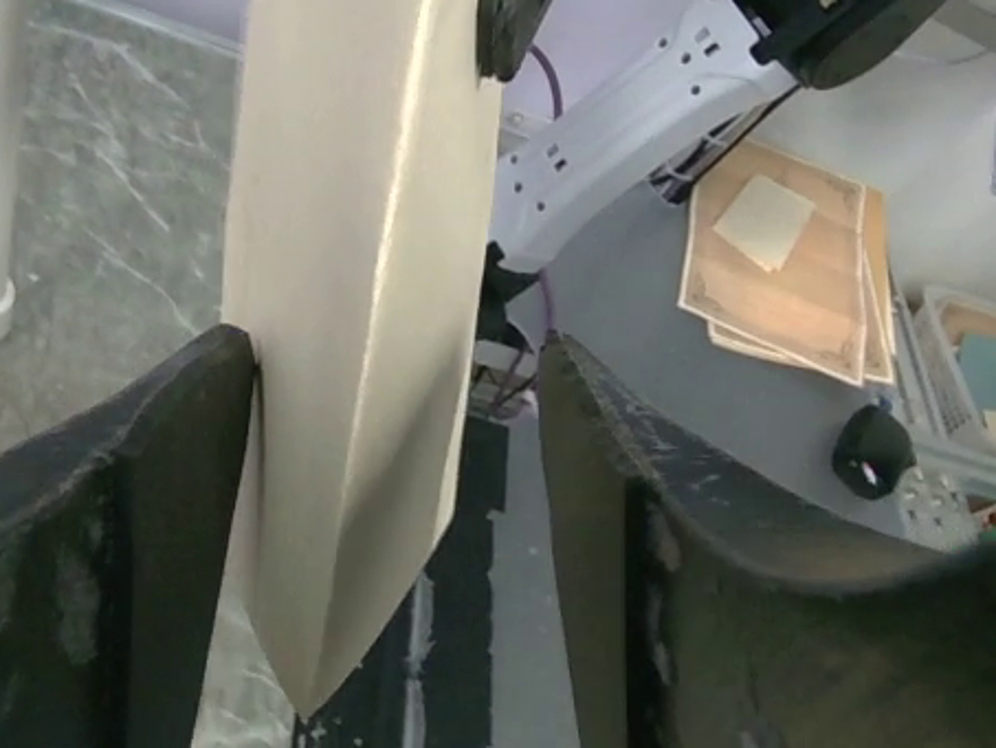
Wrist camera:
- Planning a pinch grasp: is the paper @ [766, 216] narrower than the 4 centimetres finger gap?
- No.
